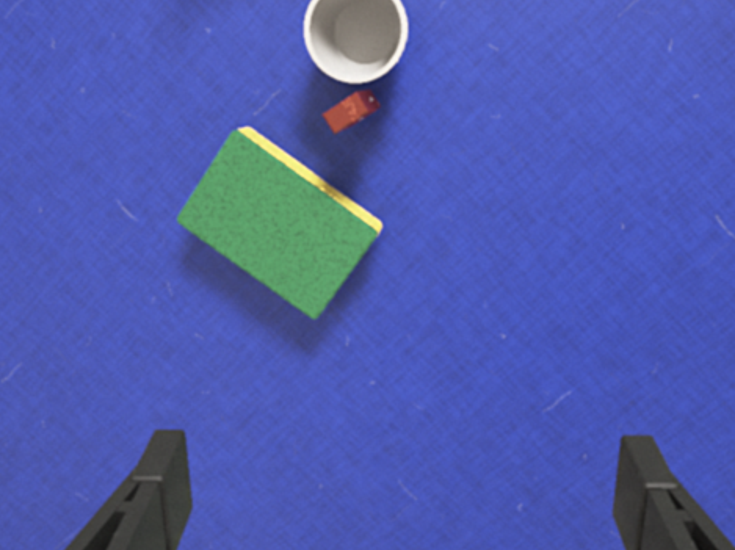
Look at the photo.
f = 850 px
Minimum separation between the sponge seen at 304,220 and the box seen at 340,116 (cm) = 3.2 centimeters
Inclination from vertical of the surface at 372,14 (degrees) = 90 deg
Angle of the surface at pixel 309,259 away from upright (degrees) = 90 deg
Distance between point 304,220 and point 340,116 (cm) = 6.5 centimeters
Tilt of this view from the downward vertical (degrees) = 15 deg
